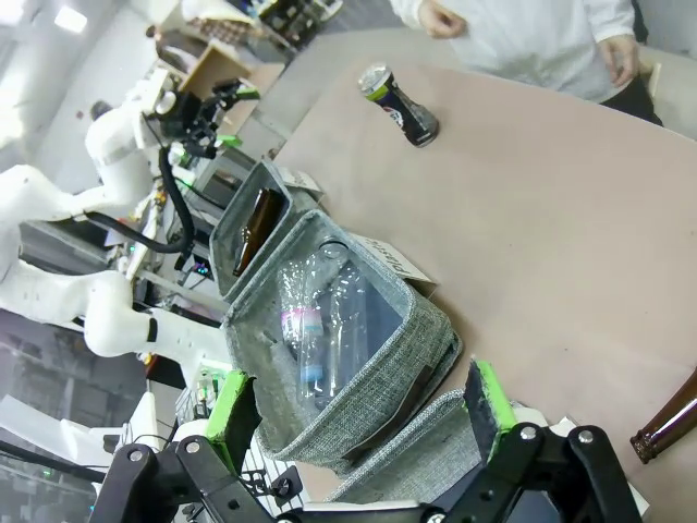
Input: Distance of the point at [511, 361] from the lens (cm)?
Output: 34.7 centimetres.
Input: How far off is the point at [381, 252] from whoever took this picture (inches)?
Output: 18.5 inches.
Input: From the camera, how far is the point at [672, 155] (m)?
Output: 0.287 metres.
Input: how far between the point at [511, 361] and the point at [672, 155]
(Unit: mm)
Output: 267 millimetres.
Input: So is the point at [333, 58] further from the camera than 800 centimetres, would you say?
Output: No.
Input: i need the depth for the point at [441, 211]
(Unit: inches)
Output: 19.4 inches.
